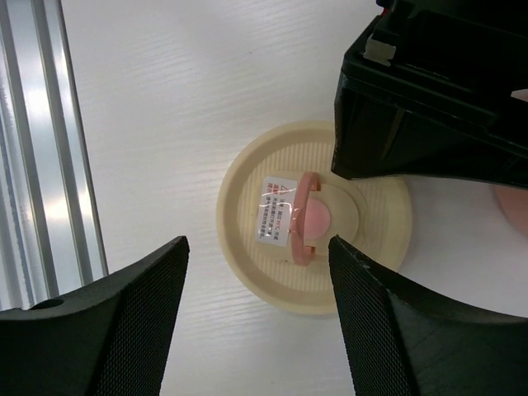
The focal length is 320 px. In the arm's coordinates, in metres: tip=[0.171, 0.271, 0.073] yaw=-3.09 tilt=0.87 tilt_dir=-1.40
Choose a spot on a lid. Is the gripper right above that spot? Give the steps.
Lid: pixel (313, 272)
Where the gripper would land: (267, 233)
Gap right in the picture ~ 0.029 m
Gap up in the picture ~ -0.025 m
Picture right, in the arm's axes = (cos(yaw), sin(yaw)) = (cos(-3.09), sin(-3.09)) = (-0.999, -0.052)
Picture up, in the arm's axes = (-sin(yaw), cos(yaw)) = (0.052, -0.999)
Move = gap right * picture right + gap up * picture up = 0.029 * (-0.999, -0.052) + (-0.025) * (0.052, -0.999) = (-0.030, 0.023) m
Goal = tip + move = (0.171, 0.271) + (-0.030, 0.023) = (0.141, 0.294) m
Length of the move = sqrt((-0.030)**2 + 0.023**2) = 0.038 m
Lined up (within 0.02 m)? 0.038 >= 0.02, so no
